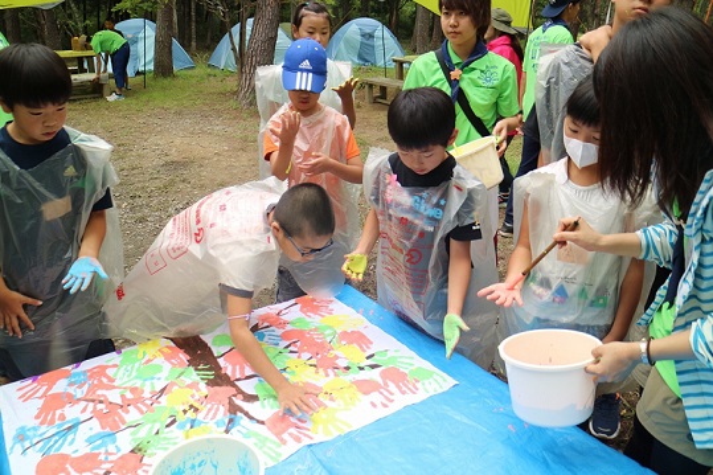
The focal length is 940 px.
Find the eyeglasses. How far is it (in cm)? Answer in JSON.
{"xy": [311, 250], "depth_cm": 261.4}
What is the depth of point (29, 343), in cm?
277.0
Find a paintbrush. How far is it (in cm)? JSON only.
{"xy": [543, 254], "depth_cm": 233.8}
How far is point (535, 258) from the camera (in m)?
2.634
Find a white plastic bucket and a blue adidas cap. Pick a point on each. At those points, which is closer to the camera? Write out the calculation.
White plastic bucket: pixel (550, 376), depth ≈ 212.6 cm
Blue adidas cap: pixel (304, 66), depth ≈ 308.7 cm
Depths: 212.6 < 308.7
Closer to the camera: white plastic bucket
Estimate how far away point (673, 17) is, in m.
1.939
